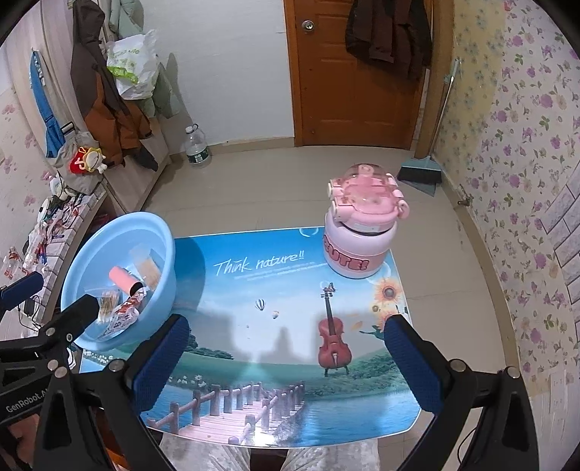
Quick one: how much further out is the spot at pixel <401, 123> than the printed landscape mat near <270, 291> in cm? 105.7 cm
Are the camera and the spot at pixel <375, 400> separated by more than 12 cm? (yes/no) Yes
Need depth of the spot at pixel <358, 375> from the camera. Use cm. 26.3 cm
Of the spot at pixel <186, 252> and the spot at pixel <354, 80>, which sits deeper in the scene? The spot at pixel <354, 80>
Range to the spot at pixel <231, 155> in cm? 161.4 cm
